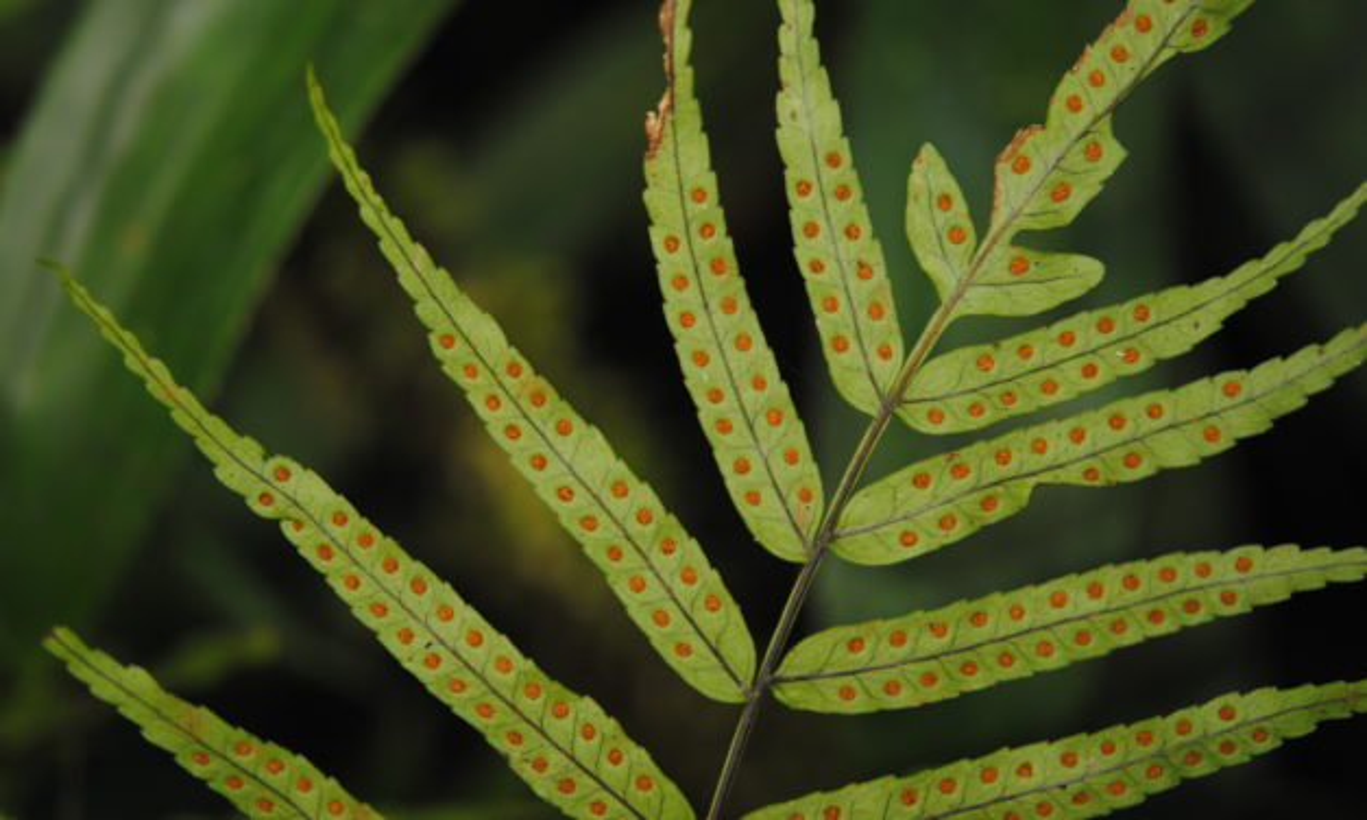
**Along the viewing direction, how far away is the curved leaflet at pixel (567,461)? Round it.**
27 cm

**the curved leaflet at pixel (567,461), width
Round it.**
1 cm

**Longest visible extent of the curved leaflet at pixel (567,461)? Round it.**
10 cm

